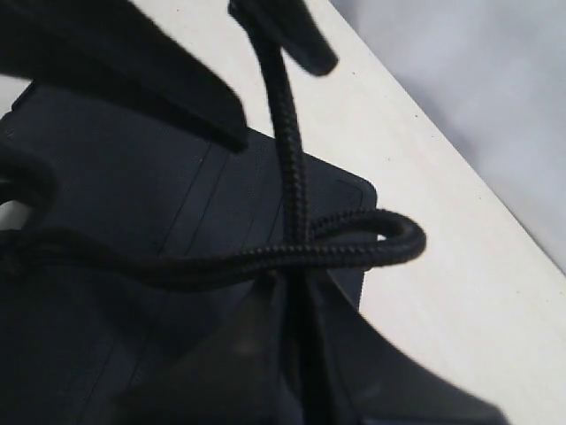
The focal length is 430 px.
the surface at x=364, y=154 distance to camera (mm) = 377
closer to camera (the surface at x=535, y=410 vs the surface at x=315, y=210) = surface at x=315, y=210
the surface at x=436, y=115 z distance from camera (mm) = 430
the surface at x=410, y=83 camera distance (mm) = 438
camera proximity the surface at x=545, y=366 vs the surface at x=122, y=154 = surface at x=122, y=154
